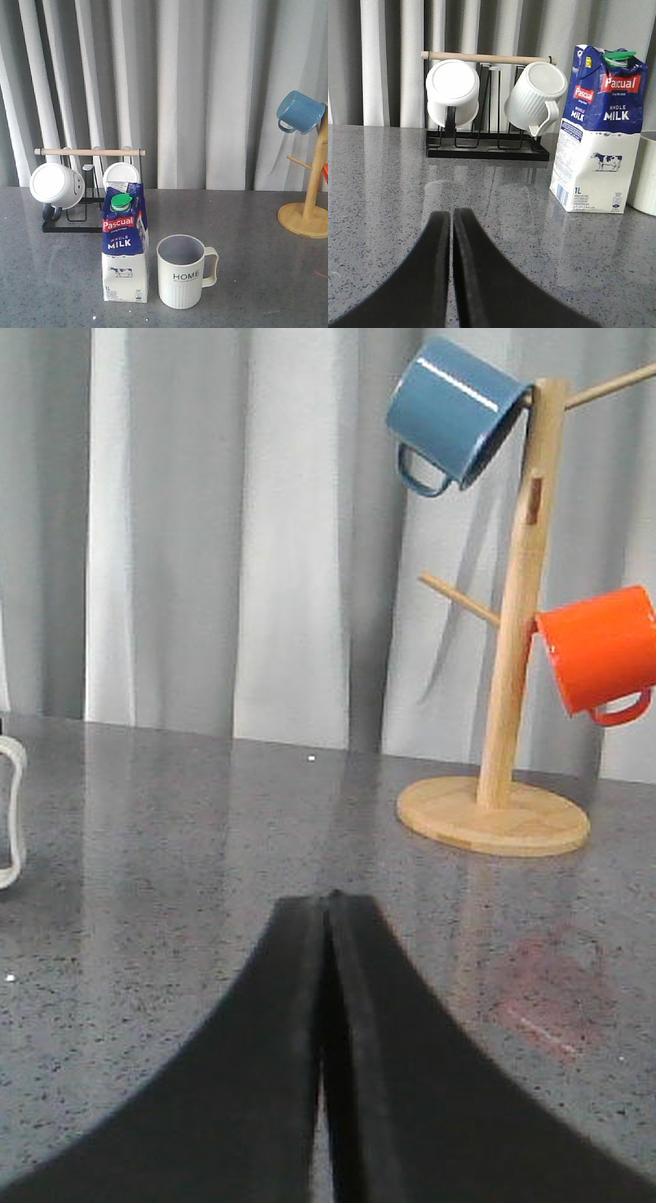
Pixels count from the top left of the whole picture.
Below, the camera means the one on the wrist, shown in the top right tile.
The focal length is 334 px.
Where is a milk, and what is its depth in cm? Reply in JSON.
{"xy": [599, 129], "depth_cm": 39.1}
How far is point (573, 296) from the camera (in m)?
0.292
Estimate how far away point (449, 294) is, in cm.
27.0
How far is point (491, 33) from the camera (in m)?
0.743
